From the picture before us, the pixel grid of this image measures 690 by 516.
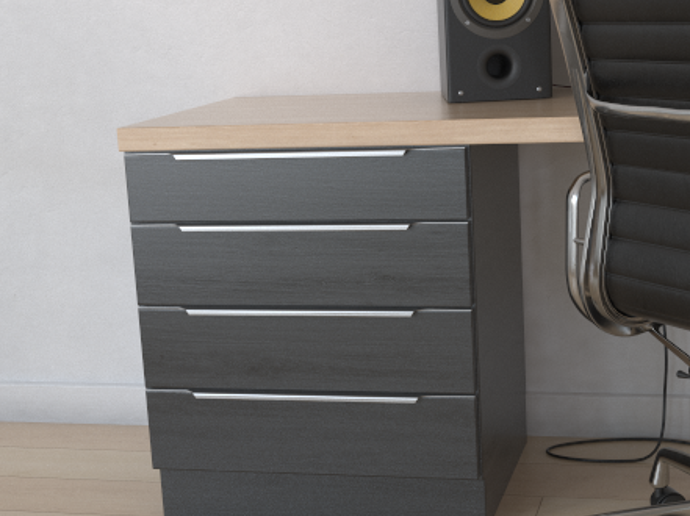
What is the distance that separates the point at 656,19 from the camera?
6.30 feet

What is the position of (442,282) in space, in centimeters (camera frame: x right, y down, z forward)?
(17, 4, 237)

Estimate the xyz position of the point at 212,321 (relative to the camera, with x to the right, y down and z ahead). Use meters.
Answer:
(-0.24, 0.11, 2.50)

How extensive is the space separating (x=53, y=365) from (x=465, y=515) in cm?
122

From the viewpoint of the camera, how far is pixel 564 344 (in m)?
2.95

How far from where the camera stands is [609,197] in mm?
2173

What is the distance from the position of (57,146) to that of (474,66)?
1070mm

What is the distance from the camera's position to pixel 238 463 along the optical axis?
254 centimetres

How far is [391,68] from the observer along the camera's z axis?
2.92 m

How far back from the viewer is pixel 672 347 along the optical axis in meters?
2.27

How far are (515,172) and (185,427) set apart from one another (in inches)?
32.8

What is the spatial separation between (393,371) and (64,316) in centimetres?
111

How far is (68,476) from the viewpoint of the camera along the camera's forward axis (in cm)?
293

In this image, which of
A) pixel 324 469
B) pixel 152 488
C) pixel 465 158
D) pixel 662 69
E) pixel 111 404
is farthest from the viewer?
pixel 111 404

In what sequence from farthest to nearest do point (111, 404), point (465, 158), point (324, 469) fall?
point (111, 404) → point (324, 469) → point (465, 158)

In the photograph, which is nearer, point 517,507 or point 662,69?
point 662,69

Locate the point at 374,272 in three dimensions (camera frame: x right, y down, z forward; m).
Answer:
(0.05, 0.03, 2.40)

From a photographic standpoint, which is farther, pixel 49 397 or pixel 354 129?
pixel 49 397

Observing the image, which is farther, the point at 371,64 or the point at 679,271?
the point at 371,64

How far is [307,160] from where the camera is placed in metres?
2.39

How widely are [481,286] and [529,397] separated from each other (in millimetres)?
628

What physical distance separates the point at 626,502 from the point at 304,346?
2.24ft

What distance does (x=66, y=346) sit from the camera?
10.7ft
